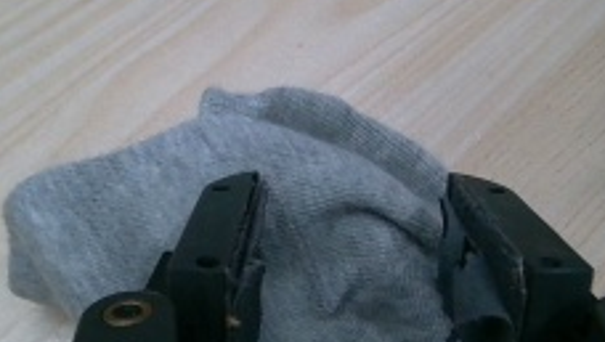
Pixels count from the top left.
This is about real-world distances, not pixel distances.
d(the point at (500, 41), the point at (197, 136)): 10 centimeters
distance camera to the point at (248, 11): 17 centimeters
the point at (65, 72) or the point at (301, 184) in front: The point at (301, 184)
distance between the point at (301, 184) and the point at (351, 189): 1 centimeter
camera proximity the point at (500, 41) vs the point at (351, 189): The point at (351, 189)
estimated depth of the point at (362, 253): 10 centimeters
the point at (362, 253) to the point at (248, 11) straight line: 9 centimeters
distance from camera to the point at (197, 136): 10 centimeters
